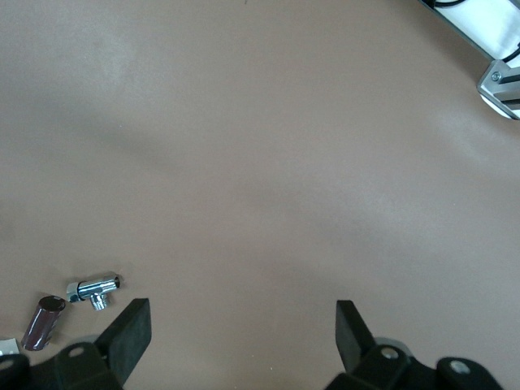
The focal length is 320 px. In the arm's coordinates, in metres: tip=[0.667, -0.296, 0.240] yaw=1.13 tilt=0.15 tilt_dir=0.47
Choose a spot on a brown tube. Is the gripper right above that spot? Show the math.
Brown tube: pixel (41, 322)
Going straight down, the gripper lands at: (232, 214)
Error right in the image ≈ -0.236 m
Error up in the image ≈ -0.121 m
Image right, in the arm's axes = (cos(yaw), sin(yaw)) = (cos(1.13), sin(1.13)) = (0.427, 0.904)
Image up, in the arm's axes = (-sin(yaw), cos(yaw)) = (-0.904, 0.427)
Move = error right * image right + error up * image up = -0.236 * (0.427, 0.904) + (-0.121) * (-0.904, 0.427) = (0.009, -0.265) m
New position = tip + move = (0.667, -0.296) + (0.009, -0.265) = (0.676, -0.561) m
Distance to move = sqrt(0.009^2 + (-0.265)^2) = 0.265 m
Lined up (within 0.02 m)? 0.265 >= 0.02, so no
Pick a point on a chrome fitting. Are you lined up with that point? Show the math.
Chrome fitting: pixel (95, 288)
Going straight down, the gripper lands at: (232, 214)
Error right in the image ≈ -0.171 m
Error up in the image ≈ -0.082 m
Image right, in the arm's axes = (cos(yaw), sin(yaw)) = (cos(1.13), sin(1.13)) = (0.427, 0.904)
Image up, in the arm's axes = (-sin(yaw), cos(yaw)) = (-0.904, 0.427)
Move = error right * image right + error up * image up = -0.171 * (0.427, 0.904) + (-0.082) * (-0.904, 0.427) = (0.001, -0.190) m
New position = tip + move = (0.667, -0.296) + (0.001, -0.190) = (0.668, -0.486) m
Distance to move = sqrt(0.001^2 + (-0.190)^2) = 0.190 m
Lined up (within 0.02 m)? 0.190 >= 0.02, so no
